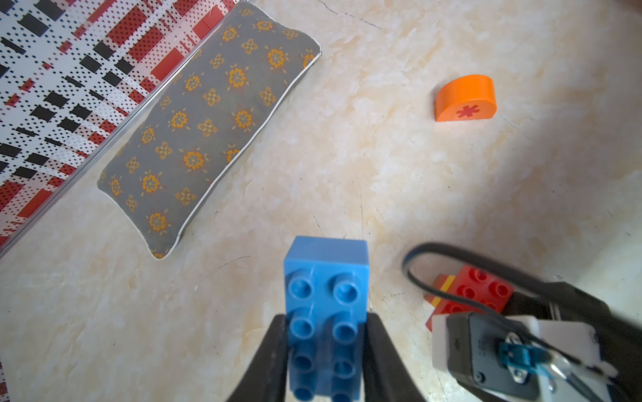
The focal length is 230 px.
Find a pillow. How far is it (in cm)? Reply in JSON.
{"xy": [217, 104], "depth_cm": 31.1}
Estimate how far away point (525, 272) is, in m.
0.232
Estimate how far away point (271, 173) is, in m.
0.328
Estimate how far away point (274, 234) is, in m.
0.304
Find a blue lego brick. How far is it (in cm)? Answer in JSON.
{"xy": [326, 265], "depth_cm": 8.0}
